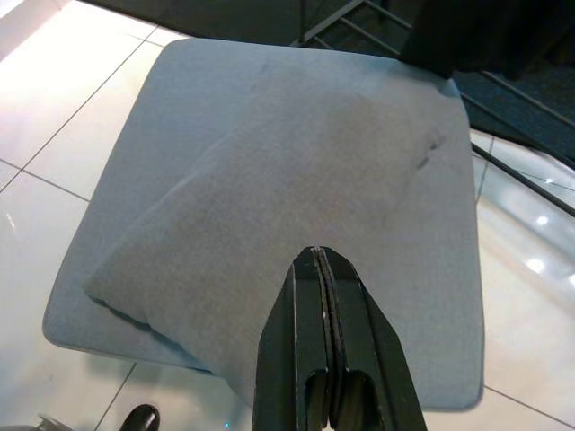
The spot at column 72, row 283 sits 39.8 centimeters from the camera.
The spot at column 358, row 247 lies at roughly 38.0 centimeters from the camera.
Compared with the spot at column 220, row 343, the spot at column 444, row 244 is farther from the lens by 9.3 centimeters.
